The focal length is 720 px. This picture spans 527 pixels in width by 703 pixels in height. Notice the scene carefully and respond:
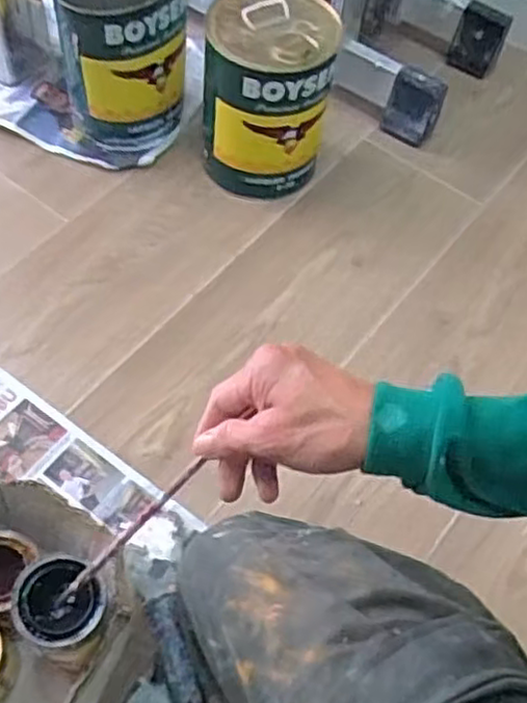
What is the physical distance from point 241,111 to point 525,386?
1.583 ft

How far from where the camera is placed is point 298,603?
53.2 cm

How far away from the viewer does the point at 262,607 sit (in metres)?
0.55

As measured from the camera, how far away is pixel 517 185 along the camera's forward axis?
107.6 centimetres

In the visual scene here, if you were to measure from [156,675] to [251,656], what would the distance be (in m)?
0.16

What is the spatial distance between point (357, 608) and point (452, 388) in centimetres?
19.7

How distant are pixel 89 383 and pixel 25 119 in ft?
1.44

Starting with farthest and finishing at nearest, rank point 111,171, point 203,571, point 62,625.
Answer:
point 111,171 → point 203,571 → point 62,625

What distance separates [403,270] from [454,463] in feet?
2.03

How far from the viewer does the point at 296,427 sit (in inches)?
15.59

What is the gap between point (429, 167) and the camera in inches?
42.61

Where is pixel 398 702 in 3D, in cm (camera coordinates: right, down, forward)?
(8.4, 21.8, 43.9)

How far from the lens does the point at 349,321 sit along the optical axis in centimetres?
91.4

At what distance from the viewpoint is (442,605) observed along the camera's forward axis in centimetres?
53.1

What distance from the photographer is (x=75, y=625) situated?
53.8 cm

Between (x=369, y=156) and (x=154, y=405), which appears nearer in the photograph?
(x=154, y=405)

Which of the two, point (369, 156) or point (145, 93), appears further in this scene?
point (369, 156)

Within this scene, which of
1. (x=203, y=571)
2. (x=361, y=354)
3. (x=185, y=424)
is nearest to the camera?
(x=203, y=571)

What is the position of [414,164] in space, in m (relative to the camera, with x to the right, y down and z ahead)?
(0.217, -0.268, 1.079)

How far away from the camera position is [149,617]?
68.0 centimetres

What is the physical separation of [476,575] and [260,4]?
0.70 metres

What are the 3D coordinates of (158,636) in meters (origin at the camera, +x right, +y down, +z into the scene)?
(-0.101, 0.274, 0.671)

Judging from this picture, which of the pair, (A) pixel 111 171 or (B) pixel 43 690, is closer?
(B) pixel 43 690
